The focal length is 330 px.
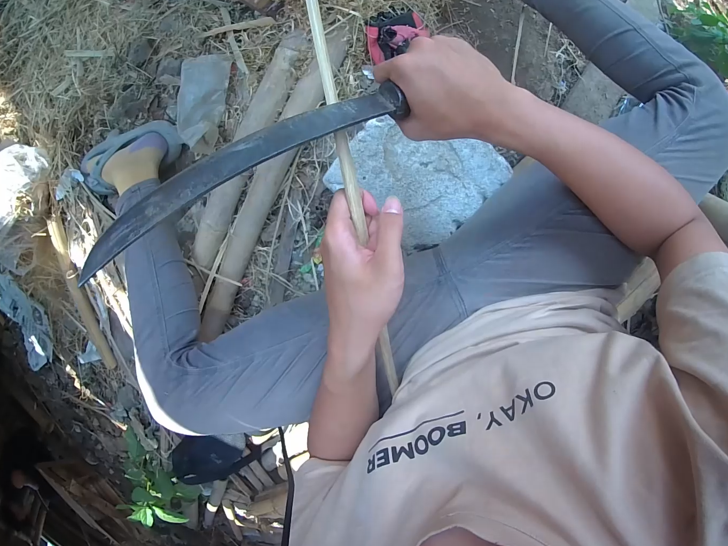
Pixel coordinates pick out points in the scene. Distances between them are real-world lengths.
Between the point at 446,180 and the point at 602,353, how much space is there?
29.9cm

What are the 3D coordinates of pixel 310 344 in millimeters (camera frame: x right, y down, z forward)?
(-62, 82, 369)

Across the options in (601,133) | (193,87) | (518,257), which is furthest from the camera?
(193,87)

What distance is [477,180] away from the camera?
1.360ft

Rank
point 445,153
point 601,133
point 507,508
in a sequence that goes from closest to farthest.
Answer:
point 507,508 → point 601,133 → point 445,153

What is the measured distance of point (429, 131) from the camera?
250 millimetres

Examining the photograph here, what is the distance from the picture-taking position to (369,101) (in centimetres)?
24.1

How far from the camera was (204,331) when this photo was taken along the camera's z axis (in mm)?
586

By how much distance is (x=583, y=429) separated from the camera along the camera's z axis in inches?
5.78

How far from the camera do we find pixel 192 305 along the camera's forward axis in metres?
0.479

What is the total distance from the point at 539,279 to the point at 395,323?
164 mm

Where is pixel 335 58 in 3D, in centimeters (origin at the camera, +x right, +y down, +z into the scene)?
(-4.5, -31.2, 40.5)

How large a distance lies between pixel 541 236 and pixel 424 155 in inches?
7.30

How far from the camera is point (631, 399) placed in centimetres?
13.7

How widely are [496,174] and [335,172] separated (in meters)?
0.217

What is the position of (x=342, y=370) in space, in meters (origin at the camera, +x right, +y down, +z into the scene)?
(-0.019, 0.084, 0.277)

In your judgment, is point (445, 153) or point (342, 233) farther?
point (445, 153)

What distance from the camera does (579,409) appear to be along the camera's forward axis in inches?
6.28

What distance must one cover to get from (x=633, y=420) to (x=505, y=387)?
0.338 feet

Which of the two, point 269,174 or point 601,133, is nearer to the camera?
point 601,133

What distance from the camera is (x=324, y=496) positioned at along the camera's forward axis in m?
0.266

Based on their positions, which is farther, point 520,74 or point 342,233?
point 520,74

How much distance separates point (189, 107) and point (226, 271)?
301 millimetres
